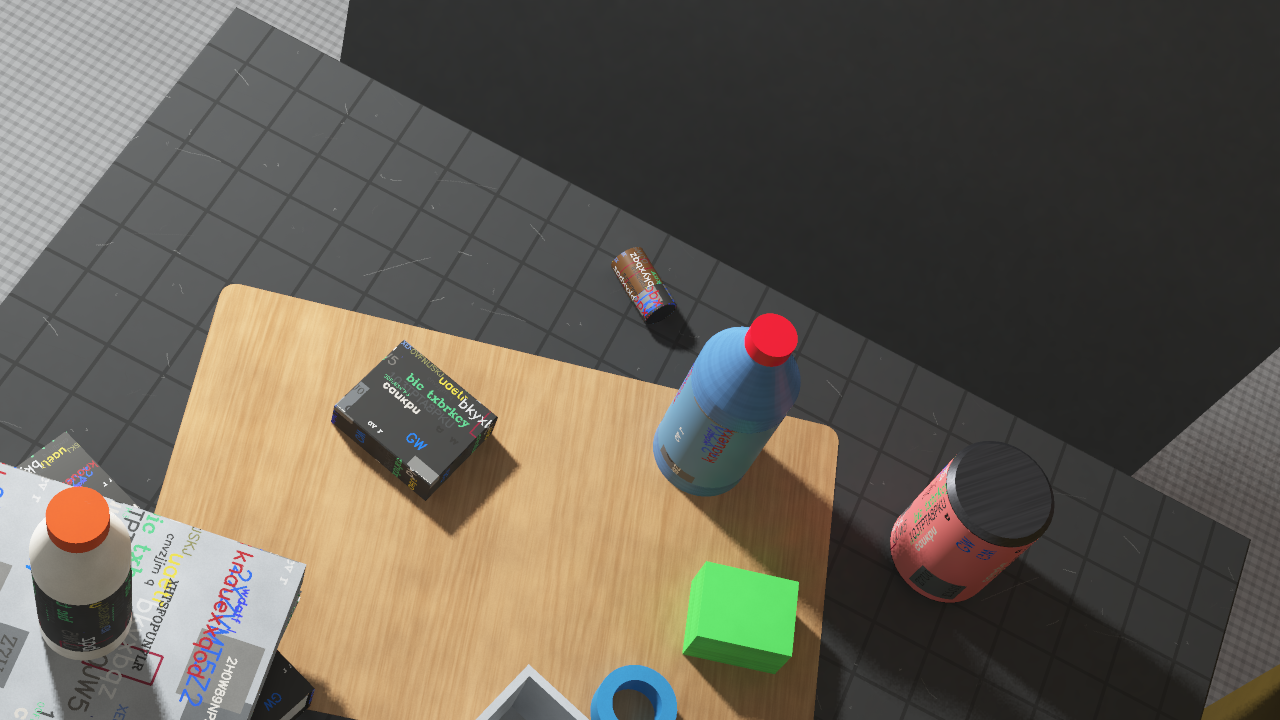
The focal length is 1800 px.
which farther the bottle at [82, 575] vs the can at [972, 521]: The can.
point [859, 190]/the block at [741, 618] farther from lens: Point [859, 190].
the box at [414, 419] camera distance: 116.7 cm.
